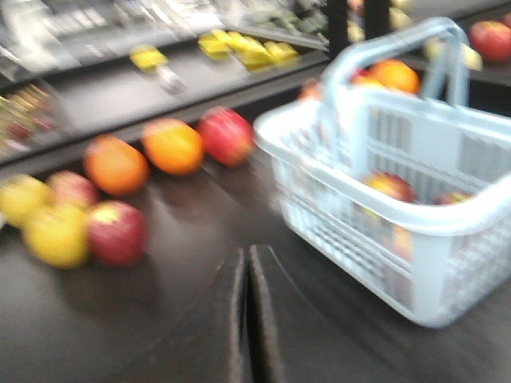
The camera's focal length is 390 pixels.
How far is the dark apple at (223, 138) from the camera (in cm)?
72.5
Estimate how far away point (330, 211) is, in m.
0.422
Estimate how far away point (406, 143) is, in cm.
51.8
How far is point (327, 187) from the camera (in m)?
0.403
